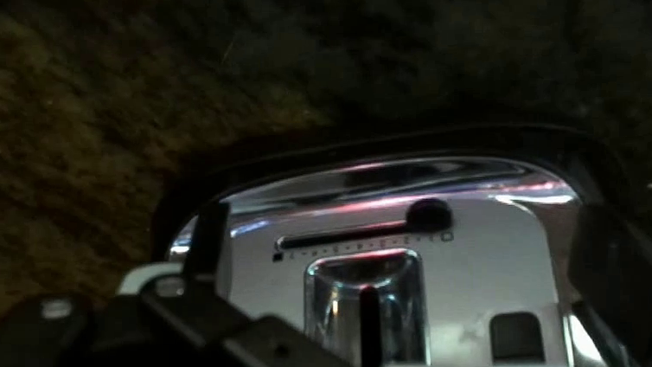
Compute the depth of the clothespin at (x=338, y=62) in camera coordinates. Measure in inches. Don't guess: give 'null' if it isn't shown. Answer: null
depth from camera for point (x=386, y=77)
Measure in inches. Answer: approx. 8.9 in
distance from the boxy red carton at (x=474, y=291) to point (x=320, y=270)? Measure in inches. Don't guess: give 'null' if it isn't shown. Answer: null
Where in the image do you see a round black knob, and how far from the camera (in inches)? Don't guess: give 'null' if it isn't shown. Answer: (x=430, y=215), 7.7 in
